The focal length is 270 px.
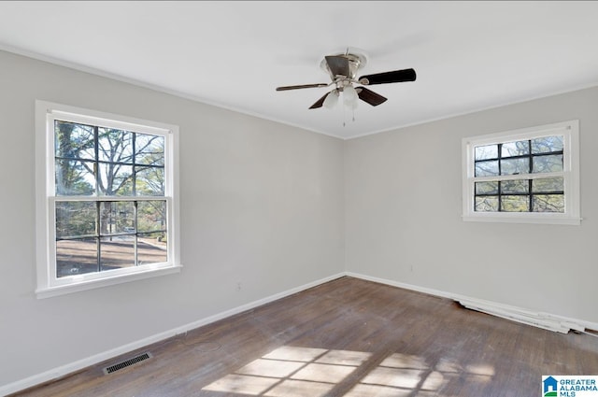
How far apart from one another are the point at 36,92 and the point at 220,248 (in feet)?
7.07

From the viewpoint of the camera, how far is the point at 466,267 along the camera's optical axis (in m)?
3.71

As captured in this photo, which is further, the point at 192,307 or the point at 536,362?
the point at 192,307

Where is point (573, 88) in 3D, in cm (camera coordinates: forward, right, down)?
(292, 297, -119)

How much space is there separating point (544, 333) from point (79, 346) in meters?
4.48

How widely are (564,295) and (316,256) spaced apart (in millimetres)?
3089

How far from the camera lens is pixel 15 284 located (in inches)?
80.6

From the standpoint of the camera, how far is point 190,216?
3010mm

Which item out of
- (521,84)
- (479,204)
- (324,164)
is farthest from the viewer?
(324,164)

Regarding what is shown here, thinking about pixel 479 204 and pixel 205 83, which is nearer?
pixel 205 83

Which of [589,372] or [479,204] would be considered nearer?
[589,372]

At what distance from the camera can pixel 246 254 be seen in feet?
11.6

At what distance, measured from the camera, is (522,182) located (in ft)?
11.0

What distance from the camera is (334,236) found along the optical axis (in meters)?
4.87

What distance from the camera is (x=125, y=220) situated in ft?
8.57

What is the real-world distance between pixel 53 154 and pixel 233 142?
1.71 m

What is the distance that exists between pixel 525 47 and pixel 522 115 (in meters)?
1.51

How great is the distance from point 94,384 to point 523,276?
4.50m

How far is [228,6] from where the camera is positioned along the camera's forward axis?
5.34 ft

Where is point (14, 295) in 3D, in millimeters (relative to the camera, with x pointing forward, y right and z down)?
(2041, -2155, 736)

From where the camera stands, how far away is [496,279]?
3.46 metres

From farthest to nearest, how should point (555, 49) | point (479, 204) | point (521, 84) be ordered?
point (479, 204) > point (521, 84) > point (555, 49)

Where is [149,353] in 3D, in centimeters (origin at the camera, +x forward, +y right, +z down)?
(252, -139, 145)
